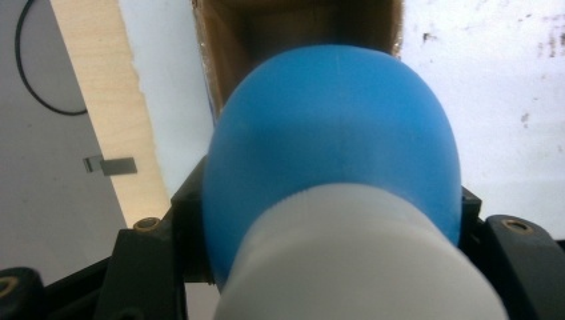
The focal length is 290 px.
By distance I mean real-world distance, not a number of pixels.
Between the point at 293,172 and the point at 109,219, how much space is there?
1.232 m

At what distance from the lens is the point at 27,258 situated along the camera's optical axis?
3.813 feet

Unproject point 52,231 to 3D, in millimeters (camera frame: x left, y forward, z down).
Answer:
(896, 1120, 281)

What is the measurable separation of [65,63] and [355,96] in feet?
3.673

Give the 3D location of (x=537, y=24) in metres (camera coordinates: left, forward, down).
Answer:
(-0.252, 0.282, -0.133)

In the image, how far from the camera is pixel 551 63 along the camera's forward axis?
0.293 m

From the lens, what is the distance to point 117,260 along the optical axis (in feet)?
0.225

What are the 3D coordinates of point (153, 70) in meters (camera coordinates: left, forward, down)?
(0.139, 0.313, -0.098)

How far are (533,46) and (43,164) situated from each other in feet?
4.391

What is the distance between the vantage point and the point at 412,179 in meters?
0.073

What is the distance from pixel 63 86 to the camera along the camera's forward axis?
92.8 cm

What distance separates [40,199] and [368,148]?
4.506 ft

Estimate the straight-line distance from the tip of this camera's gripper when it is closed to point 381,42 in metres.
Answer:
0.090

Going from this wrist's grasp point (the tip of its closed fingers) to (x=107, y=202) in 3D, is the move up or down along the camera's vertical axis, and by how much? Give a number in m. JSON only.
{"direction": "down", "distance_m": 0.151}

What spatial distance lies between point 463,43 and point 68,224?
53.10 inches

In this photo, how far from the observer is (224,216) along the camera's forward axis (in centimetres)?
7.9

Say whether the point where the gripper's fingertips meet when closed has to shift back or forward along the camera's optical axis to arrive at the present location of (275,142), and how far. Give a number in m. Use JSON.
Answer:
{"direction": "back", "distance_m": 0.039}

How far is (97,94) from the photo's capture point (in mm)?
332

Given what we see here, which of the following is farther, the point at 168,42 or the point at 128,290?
the point at 168,42

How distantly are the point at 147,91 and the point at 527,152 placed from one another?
43.4 centimetres

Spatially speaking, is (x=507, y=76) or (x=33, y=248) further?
(x=33, y=248)

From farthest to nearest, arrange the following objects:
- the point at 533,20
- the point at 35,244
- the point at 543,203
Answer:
the point at 35,244
the point at 543,203
the point at 533,20

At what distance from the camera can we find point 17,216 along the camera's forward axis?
3.612ft

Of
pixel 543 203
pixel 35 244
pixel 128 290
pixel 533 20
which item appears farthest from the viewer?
pixel 35 244

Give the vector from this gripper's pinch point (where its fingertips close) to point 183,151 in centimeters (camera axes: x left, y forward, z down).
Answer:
(12.7, 22.9, -1.6)

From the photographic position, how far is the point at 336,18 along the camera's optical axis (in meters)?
0.281
